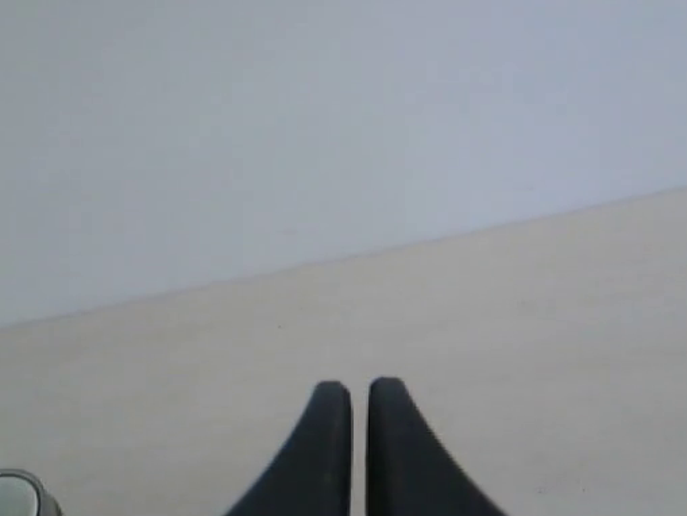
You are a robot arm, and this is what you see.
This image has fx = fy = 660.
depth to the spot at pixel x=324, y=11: 61.6cm
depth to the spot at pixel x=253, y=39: 63.7cm
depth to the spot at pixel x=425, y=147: 66.1cm
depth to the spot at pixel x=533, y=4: 58.7cm
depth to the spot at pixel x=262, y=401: 51.9cm
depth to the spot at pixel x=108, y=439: 53.5cm
